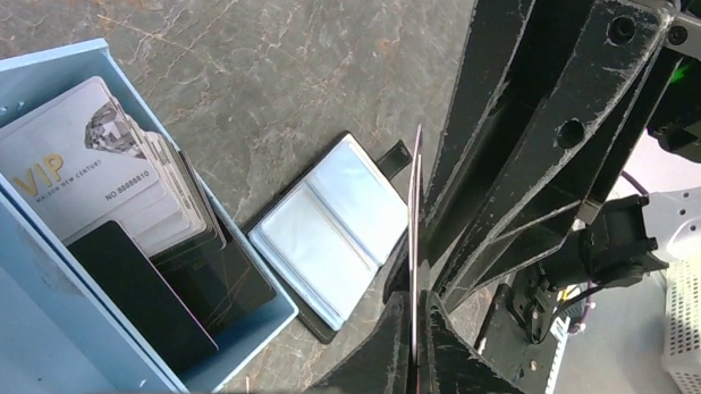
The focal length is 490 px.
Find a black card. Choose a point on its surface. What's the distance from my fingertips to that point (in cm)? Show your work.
Where the fingertips would meet: pixel (414, 299), depth ≈ 14.9 cm
Black card: pixel (120, 269), depth ≈ 24.2 cm
Forward = object depth − fingertip depth = 24.2 − 14.9 = 9.3 cm
Right of the fingertips ≈ -14.7 cm
Down from the fingertips ≈ -0.3 cm
Distance = √(forward² + right² + down²) = √(9.3² + (-14.7)² + (-0.3)²) = 17.4 cm
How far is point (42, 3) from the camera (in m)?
0.286
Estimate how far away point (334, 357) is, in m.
0.369
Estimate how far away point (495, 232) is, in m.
0.164
